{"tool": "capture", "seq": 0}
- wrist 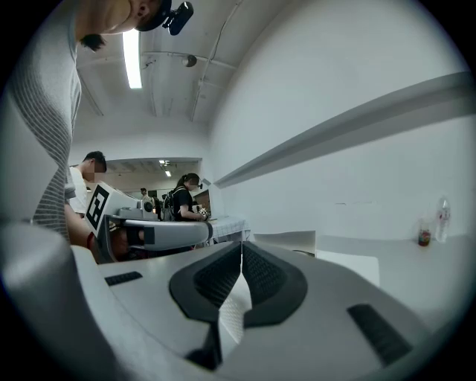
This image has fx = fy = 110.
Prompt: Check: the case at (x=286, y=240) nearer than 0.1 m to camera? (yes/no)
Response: no

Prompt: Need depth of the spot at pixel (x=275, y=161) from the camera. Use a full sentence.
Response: The spot at pixel (x=275, y=161) lies at roughly 1.078 m from the camera.

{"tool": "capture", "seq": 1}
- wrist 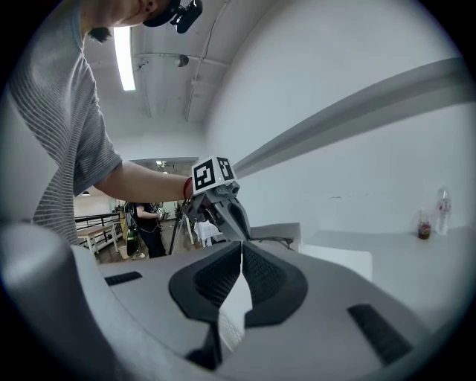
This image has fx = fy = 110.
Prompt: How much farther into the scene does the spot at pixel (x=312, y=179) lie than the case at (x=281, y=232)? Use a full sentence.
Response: Relative to the camera, the spot at pixel (x=312, y=179) is deeper than the case at (x=281, y=232) by 0.494 m.

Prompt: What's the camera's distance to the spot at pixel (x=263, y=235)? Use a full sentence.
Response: In this image, the depth of the spot at pixel (x=263, y=235) is roughly 0.251 m.

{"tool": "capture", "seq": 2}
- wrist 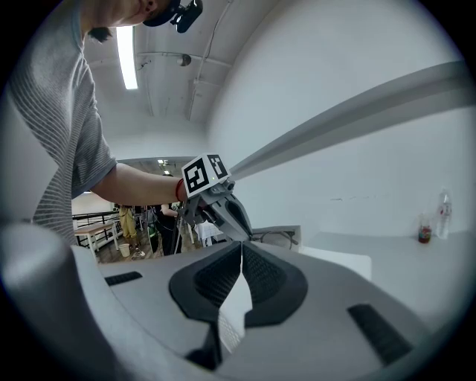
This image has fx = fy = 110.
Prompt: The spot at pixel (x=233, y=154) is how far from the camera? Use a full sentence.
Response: The depth of the spot at pixel (x=233, y=154) is 1.507 m.

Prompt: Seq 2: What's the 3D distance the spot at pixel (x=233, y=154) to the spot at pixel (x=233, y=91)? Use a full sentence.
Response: A string stretched from the spot at pixel (x=233, y=154) to the spot at pixel (x=233, y=91) would measure 0.924 m.

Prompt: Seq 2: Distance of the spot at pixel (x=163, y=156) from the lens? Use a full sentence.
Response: The camera's distance to the spot at pixel (x=163, y=156) comes out to 2.257 m.

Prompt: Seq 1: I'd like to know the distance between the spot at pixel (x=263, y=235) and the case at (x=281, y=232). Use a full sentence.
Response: A string stretched from the spot at pixel (x=263, y=235) to the case at (x=281, y=232) would measure 0.044 m.

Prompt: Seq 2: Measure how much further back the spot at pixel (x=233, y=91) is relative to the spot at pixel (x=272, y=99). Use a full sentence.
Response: The difference in camera distance, the spot at pixel (x=233, y=91) minus the spot at pixel (x=272, y=99), is 0.524 m.

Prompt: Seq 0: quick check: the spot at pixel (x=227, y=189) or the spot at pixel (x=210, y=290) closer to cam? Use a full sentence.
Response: Between the spot at pixel (x=210, y=290) and the spot at pixel (x=227, y=189), the nearer to the camera turns out to be the spot at pixel (x=210, y=290).

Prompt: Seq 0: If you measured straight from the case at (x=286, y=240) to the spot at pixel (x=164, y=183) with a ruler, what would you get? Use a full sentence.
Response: The spot at pixel (x=164, y=183) lies at a distance from the case at (x=286, y=240) of about 5.515 m.

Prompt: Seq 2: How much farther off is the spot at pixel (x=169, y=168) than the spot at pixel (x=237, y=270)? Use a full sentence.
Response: Relative to the spot at pixel (x=237, y=270), the spot at pixel (x=169, y=168) is further back by 4.290 m.

